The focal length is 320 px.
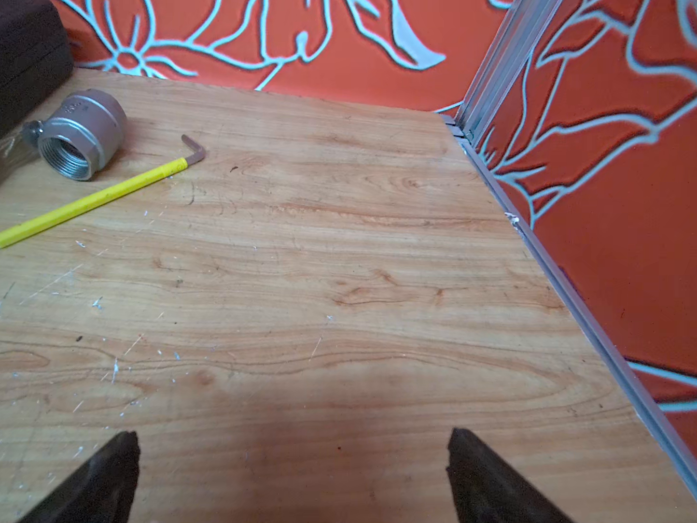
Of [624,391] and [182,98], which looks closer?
[624,391]

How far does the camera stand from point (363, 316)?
0.222m

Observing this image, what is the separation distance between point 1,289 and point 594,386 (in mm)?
372

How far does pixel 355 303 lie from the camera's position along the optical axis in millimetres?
227

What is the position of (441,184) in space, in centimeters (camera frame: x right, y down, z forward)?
(9.1, -7.3, 35.1)

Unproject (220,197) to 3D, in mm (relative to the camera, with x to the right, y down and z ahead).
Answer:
(-107, -50, 255)

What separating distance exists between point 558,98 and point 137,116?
1.478 feet

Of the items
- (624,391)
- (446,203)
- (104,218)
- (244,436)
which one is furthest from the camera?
(446,203)

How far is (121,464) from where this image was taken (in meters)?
0.080

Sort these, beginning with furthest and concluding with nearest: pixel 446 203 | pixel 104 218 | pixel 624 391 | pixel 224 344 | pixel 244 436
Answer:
pixel 446 203 > pixel 624 391 > pixel 104 218 > pixel 224 344 > pixel 244 436

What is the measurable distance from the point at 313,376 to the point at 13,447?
0.144 metres

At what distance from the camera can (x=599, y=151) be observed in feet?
1.177

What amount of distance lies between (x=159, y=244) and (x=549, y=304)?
294mm

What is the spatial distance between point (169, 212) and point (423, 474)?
229 millimetres

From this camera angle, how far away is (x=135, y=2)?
1.080 ft

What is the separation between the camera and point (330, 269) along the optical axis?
24.0cm

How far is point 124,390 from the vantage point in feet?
0.489

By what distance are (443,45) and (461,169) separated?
0.577 ft

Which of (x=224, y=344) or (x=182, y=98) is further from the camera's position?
(x=182, y=98)

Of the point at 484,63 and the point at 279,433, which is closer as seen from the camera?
the point at 279,433

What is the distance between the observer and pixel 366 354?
0.671 ft

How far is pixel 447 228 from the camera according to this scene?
0.307 metres

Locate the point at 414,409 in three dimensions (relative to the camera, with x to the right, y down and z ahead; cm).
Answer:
(3.5, 7.8, 19.1)
